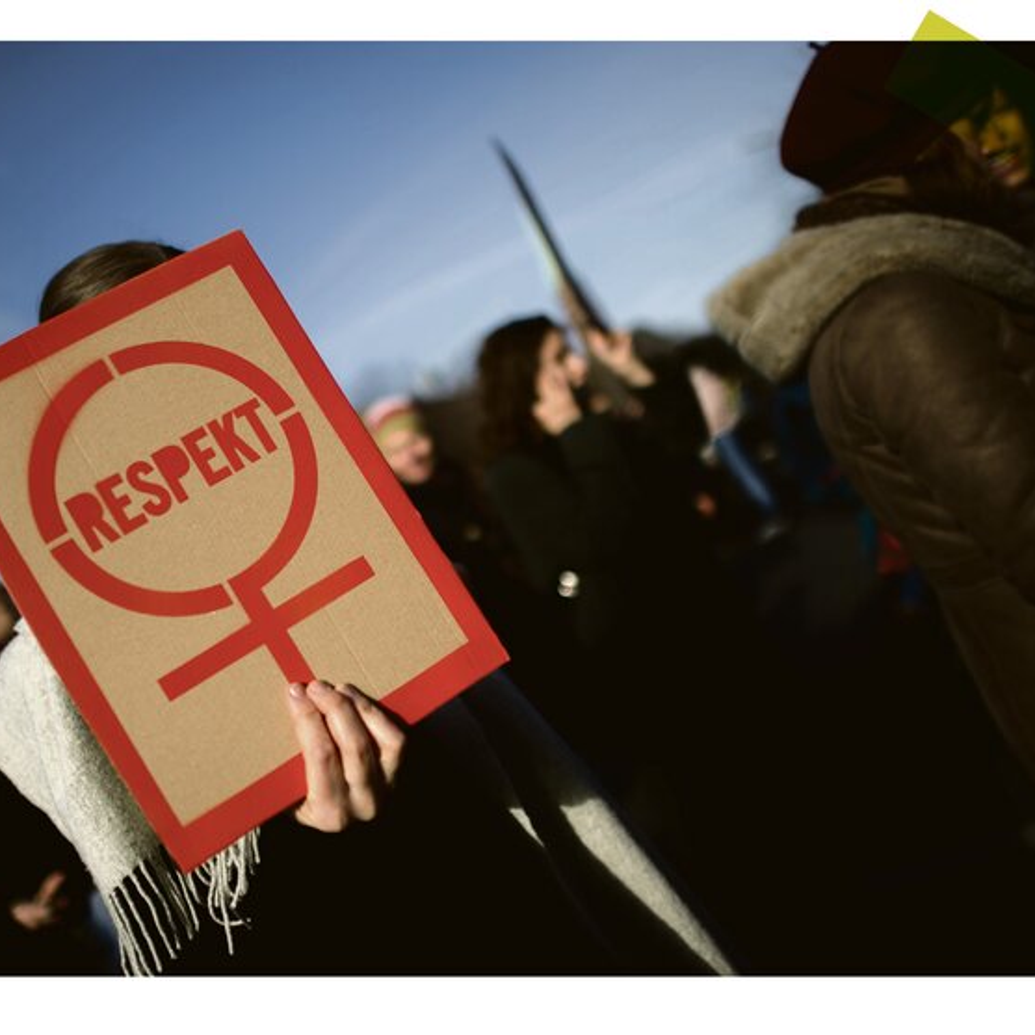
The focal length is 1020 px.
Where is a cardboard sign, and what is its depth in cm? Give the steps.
Pixel: (197, 534)
Endpoints: (64, 316), (303, 796)
Span in the image = √((303 − 64)² + (796 − 316)²) = 536 px
Real span ≈ 42.8 cm
Depth = focal length × real span / span in the image = 1020 × 42.8 / 536 = 81.4 cm
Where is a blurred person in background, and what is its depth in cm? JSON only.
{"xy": [954, 415], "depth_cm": 96.4}
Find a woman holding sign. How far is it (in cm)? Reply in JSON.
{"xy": [355, 827], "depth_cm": 92.9}
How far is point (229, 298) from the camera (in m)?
0.84
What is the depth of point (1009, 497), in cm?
95.5
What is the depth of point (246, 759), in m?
0.80
